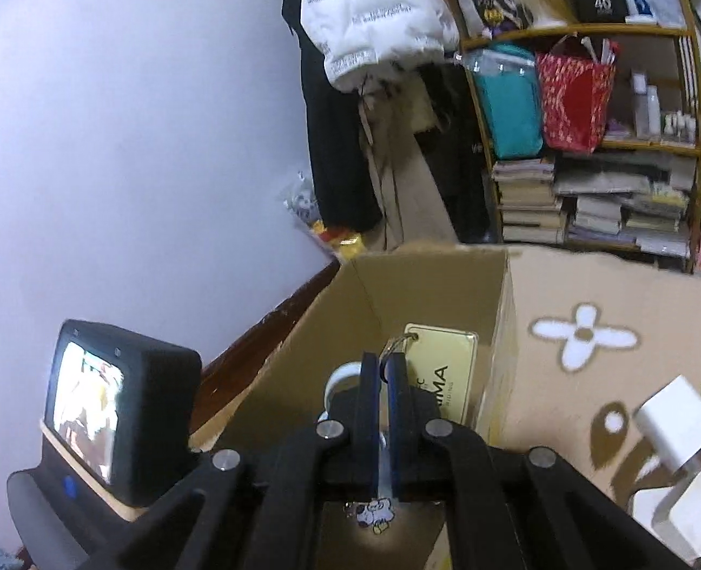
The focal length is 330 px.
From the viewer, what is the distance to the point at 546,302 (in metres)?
0.319

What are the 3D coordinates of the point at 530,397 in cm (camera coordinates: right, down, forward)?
(14.7, 9.5, 23.7)

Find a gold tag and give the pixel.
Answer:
(440,375)

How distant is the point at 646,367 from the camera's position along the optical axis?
0.650 feet

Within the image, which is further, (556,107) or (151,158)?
(151,158)

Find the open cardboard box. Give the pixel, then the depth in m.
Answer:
(426, 307), 0.301 m

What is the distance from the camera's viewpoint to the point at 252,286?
45.17 inches

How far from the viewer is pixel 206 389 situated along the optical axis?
3.540 ft

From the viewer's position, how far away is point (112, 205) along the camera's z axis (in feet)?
2.555

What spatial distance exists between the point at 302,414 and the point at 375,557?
124mm

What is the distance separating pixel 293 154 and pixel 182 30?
629 mm

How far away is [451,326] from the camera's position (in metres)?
0.301

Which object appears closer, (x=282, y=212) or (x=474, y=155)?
(x=474, y=155)

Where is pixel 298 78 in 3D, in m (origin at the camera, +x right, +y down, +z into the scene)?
(-0.208, -0.748, 1.046)

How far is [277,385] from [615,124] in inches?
42.10

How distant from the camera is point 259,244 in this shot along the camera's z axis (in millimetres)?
1125

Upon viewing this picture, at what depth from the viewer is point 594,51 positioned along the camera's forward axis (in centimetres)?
48.2

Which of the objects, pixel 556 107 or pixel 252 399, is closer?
pixel 252 399

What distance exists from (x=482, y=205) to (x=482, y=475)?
3.609 ft

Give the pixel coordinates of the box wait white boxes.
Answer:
(678, 424)
